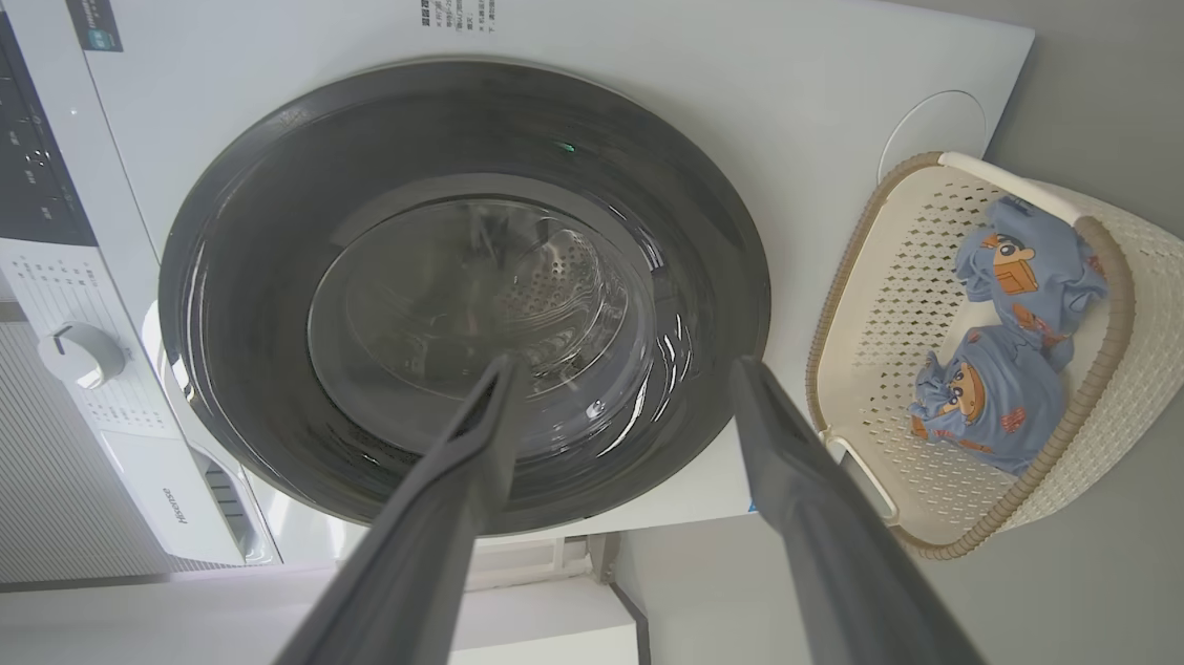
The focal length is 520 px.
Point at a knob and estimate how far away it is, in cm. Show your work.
Position in the image: (81, 354)
Opposite edges: (61, 326), (101, 385)
Size in the image = √((101 - 61)² + (385 - 326)²) = 71 px
Physical size ≈ 5.4 cm
Distance = focal length × physical size / size in the image = 520 × 5.4 / 71 = 39.5 cm
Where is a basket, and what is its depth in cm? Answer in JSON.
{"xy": [896, 315], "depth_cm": 51.7}
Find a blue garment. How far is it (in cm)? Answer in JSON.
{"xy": [986, 406], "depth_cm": 40.2}
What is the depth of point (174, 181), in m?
0.349
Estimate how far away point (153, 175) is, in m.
0.344
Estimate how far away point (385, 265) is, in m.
0.420
